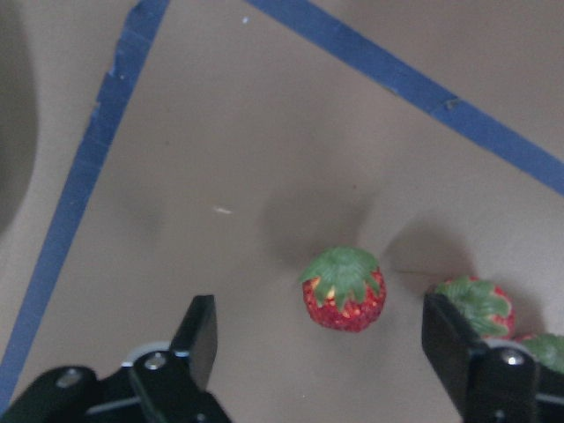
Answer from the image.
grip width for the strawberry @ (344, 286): 3.0 centimetres.
